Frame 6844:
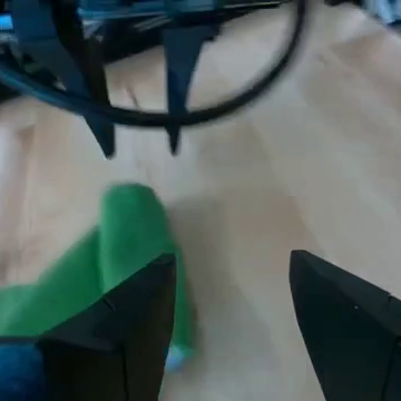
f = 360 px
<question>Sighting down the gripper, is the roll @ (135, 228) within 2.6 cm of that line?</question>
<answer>Nope</answer>
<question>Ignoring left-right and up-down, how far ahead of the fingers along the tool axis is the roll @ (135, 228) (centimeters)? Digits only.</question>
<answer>8.0</answer>
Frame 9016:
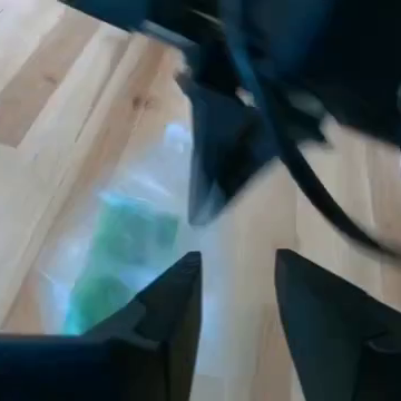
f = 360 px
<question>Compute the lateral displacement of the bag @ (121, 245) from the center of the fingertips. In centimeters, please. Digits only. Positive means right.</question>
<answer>-7.7</answer>
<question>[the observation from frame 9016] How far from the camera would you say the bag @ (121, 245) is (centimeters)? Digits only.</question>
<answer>30.0</answer>
